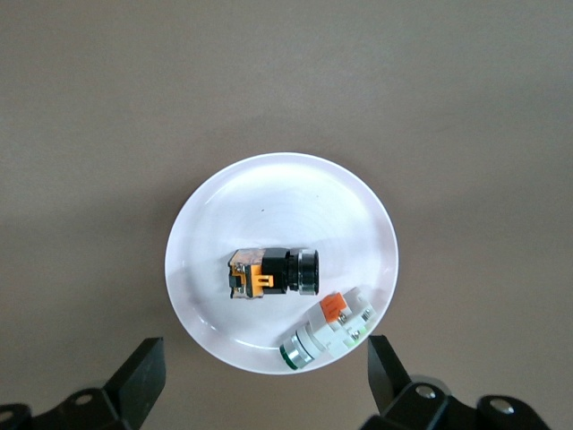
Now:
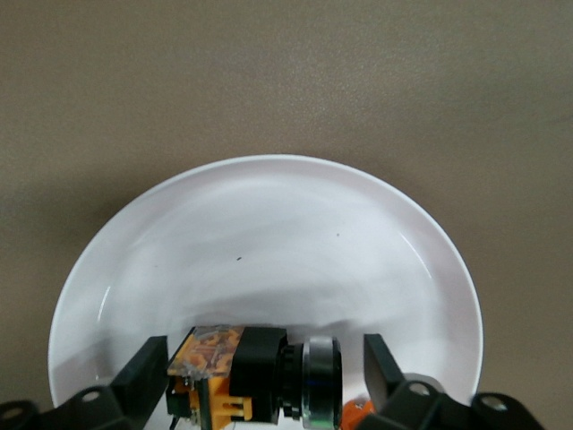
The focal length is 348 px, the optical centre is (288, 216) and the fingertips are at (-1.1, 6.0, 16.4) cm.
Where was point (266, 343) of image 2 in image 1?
[279, 252]
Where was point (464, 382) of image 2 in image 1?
[389, 274]
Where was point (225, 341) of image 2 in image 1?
[256, 254]
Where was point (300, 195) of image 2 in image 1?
[296, 174]
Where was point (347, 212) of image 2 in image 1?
[323, 184]
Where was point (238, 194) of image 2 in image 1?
[261, 175]
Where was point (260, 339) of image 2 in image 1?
[276, 250]
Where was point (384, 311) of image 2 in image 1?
[345, 240]
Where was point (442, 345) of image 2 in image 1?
[378, 257]
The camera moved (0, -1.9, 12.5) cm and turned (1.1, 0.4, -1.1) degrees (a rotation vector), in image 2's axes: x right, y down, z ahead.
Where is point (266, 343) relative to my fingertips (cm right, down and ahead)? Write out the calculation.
Match in image 1: (279, 252)
Lens distortion: small
Corrected for the turn = (279, 252) rotated by (-1.1, -0.4, 1.1) degrees = (276, 259)
Disparity in y = 259 − 343 = -84 px
Pixels from centre = 259 − 216 = 43 px
Depth = (focal length × move down − pixels from centre × move ahead) / disparity = (348 × (-1.9) − 43 × 12.5) / (-84) = (-661.2 − 537.5) / (-84) = -1198.7 / (-84) = 14.3 cm
Right of the camera = (x − centre x) × depth / focal length = (266 − 288) × 14.3 / 348 = -0.9 cm
Down from the camera = (y − centre y) × depth / focal length = (343 − 216) × 14.3 / 348 = 5.2 cm
Offset = (right, down, depth) − fingertips = (-0.9, 5.2, 14.3) − (-1.1, 6.0, 16.4) = (0.2, -0.8, -2.1) cm
Would closing now pinch that exact spot? yes
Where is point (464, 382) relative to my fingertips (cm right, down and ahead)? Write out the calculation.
Match in image 1: (389, 274)
Lens distortion: small
Corrected for the turn = (389, 274) rotated by (-1.1, -0.4, 1.1) degrees = (386, 283)
Disparity in y = 283 − 382 = -99 px
Pixels from centre = 283 − 216 = 67 px
Depth = (focal length × move down − pixels from centre × move ahead) / disparity = (348 × (-1.9) − 67 × 12.5) / (-99) = (-661.2 − 837.5) / (-99) = -1498.7 / (-99) = 15.1 cm
Right of the camera = (x − centre x) × depth / focal length = (464 − 288) × 15.1 / 348 = 7.6 cm
Down from the camera = (y − centre y) × depth / focal length = (382 − 216) × 15.1 / 348 = 7.2 cm
Offset = (right, down, depth) − fingertips = (7.6, 7.2, 15.1) − (-1.1, 6.0, 16.4) = (8.7, 1.2, -1.3) cm
Would closing now pinch that exact spot? no
